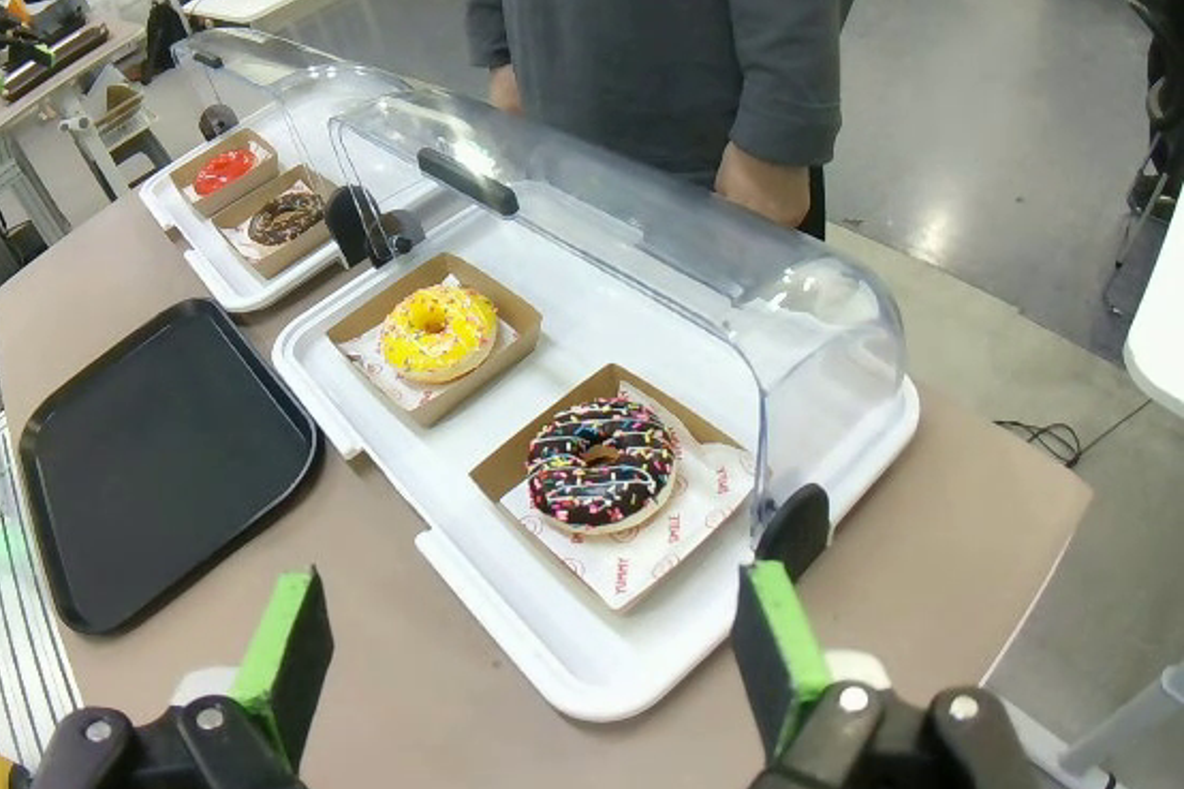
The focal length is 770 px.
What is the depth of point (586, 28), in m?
0.595
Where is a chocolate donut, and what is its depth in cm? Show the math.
Position in the image: (601, 462)
Endpoints: (528, 465), (674, 465)
Size in pixels = 674 − 528 = 146 px
Physical size ≈ 8.8 cm
Distance from the camera = focal length × physical size / size in pixels = 770 × 8.8 / 146 = 46.4 cm
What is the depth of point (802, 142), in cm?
54.3
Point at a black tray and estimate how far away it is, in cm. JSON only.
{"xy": [174, 445], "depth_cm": 63.6}
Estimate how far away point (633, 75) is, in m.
0.606
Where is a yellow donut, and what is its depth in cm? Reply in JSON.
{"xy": [441, 330], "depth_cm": 60.4}
